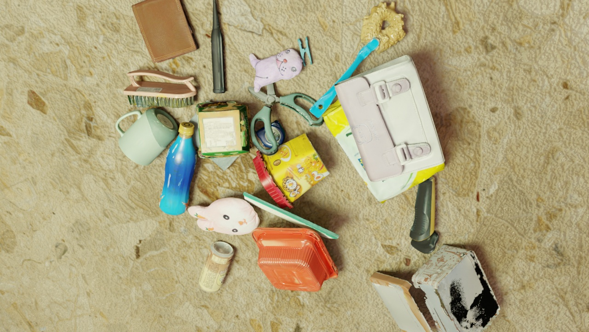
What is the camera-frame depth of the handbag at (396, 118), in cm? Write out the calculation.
Opposite edges: (372, 68), (411, 171)
Actual size across the view: about 19.9 cm
Apparent size = sqrt((411 - 372)^2 + (171 - 68)^2) = 110 px
Focal length: about 420 px
Depth = focal length * actual size / apparent size = 420 * 19.9 / 110 = 76.0 cm
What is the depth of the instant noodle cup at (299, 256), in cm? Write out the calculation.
Opposite edges: (257, 263), (334, 264)
Actual size across the view: about 16.9 cm
Apparent size = sqrt((334 - 257)^2 + (264 - 263)^2) = 77 px
Depth = focal length * actual size / apparent size = 420 * 16.9 / 77 = 92.2 cm
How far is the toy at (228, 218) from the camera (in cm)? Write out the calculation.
Opposite edges: (188, 213), (257, 213)
Actual size across the view: about 15.7 cm
Apparent size = 257 - 188 = 69 px
Depth = focal length * actual size / apparent size = 420 * 15.7 / 69 = 95.6 cm
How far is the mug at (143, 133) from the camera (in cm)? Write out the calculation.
Opposite edges: (165, 111), (124, 154)
Actual size across the view: about 12.8 cm
Apparent size = sqrt((165 - 124)^2 + (154 - 111)^2) = 59 px
Depth = focal length * actual size / apparent size = 420 * 12.8 / 59 = 91.1 cm
